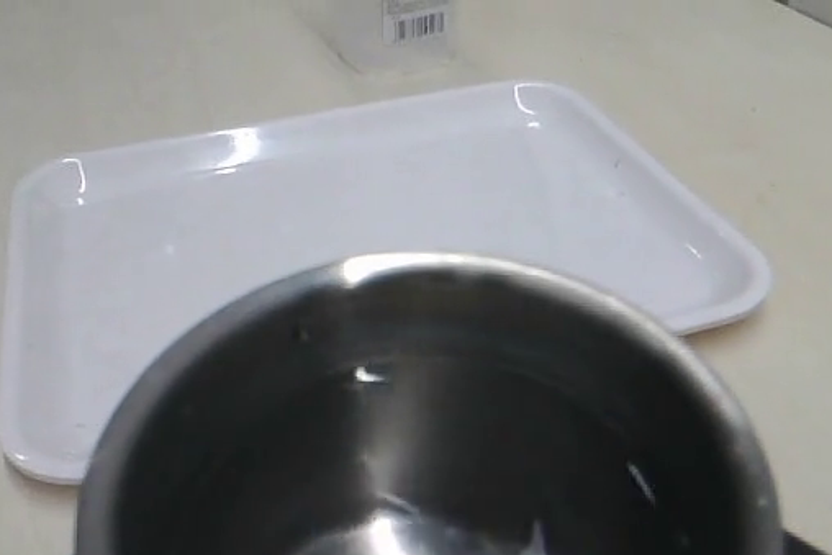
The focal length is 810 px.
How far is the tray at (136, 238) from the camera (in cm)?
31.4
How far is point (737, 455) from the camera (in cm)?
8.7
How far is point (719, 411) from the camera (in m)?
0.090
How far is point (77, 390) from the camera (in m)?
0.267
